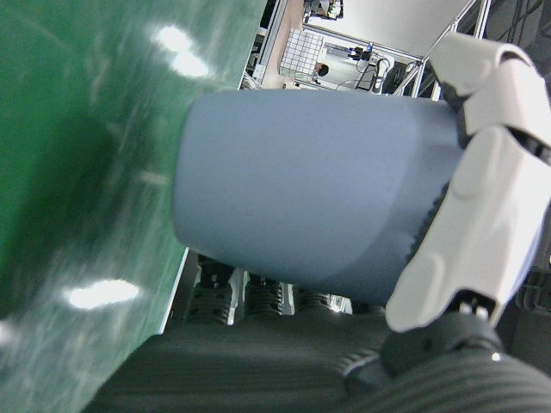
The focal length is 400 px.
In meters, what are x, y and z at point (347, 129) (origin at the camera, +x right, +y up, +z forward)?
(0.019, 0.021, 0.106)

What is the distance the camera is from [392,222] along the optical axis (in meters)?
0.10

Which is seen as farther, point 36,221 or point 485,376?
point 36,221

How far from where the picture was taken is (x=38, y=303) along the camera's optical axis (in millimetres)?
105

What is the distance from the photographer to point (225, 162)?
11.0cm

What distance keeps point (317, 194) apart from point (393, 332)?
0.04 m

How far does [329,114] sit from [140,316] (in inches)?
6.31

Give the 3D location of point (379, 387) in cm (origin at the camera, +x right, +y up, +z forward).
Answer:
(1.6, -2.7, 6.1)

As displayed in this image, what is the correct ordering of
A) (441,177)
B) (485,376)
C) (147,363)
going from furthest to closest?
(441,177) → (147,363) → (485,376)

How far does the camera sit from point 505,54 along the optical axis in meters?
0.09

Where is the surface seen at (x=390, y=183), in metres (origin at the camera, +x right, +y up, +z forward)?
(0.029, 0.007, 0.101)

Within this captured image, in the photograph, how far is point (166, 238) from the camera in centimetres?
22.0

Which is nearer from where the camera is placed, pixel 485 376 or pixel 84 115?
pixel 485 376

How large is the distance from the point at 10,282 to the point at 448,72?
11.5cm

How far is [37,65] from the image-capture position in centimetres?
7.4

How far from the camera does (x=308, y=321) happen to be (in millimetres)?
96

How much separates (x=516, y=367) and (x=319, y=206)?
2.27 inches

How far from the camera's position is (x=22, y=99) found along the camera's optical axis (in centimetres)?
7.3

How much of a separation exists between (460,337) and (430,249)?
0.057 feet

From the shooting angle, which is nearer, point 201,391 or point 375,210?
point 201,391

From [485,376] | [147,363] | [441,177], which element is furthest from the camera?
[441,177]

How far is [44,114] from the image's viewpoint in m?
0.08
